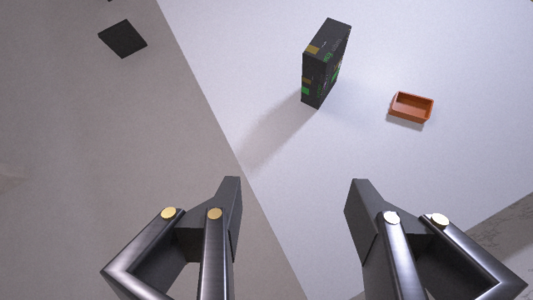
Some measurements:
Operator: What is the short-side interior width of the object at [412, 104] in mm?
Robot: 43mm
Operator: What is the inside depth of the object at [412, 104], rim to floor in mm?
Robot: 19mm
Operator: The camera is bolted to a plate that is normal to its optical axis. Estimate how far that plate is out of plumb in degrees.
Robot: 71°
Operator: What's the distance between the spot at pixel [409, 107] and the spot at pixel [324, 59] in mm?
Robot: 250mm
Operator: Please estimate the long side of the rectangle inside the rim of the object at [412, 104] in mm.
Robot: 66mm
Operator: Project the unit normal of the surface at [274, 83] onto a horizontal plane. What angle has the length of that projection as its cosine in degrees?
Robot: 90°
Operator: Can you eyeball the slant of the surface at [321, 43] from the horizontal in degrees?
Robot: 0°
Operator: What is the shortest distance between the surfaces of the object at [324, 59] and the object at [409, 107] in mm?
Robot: 127mm
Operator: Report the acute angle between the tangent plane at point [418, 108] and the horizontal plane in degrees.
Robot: 0°
